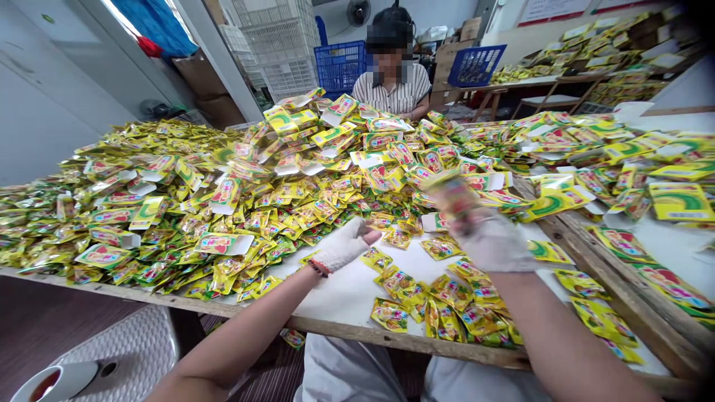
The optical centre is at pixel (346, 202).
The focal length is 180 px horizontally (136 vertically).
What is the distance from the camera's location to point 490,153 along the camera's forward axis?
0.601 m

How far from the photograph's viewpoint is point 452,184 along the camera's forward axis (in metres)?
0.255

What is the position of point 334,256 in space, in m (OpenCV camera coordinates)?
(-0.019, 0.114, 0.280)

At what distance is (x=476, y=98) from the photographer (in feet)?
10.077

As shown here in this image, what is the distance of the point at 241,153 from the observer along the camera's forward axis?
19.66 inches

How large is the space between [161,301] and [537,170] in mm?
1077

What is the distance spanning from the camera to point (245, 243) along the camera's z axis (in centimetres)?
38.7

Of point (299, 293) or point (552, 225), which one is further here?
point (552, 225)

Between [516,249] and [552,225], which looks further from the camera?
[552,225]

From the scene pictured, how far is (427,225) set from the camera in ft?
1.378

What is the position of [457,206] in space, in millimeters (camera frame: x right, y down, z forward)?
(169, 8, 268)

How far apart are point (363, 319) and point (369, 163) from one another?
1.406 feet

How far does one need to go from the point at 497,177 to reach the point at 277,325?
601 mm

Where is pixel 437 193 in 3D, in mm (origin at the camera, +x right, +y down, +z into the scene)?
(133, -18, 258)

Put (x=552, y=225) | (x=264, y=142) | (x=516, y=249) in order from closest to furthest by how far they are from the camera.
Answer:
(x=516, y=249), (x=552, y=225), (x=264, y=142)

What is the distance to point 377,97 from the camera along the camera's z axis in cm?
101.6

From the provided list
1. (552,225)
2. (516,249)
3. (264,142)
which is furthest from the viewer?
(264,142)

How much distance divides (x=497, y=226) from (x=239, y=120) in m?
3.196

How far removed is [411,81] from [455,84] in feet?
6.864

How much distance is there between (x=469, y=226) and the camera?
0.904ft

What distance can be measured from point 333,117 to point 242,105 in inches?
85.38

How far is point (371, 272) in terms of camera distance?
0.351 meters
